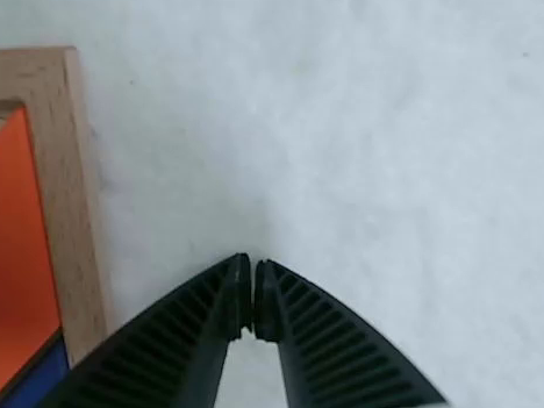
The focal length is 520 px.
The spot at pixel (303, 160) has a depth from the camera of 114mm.
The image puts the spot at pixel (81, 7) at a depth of 103mm.
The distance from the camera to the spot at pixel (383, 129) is 113mm.
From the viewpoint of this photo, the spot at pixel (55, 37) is 105mm away.
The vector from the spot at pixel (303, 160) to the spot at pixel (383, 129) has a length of 18mm.
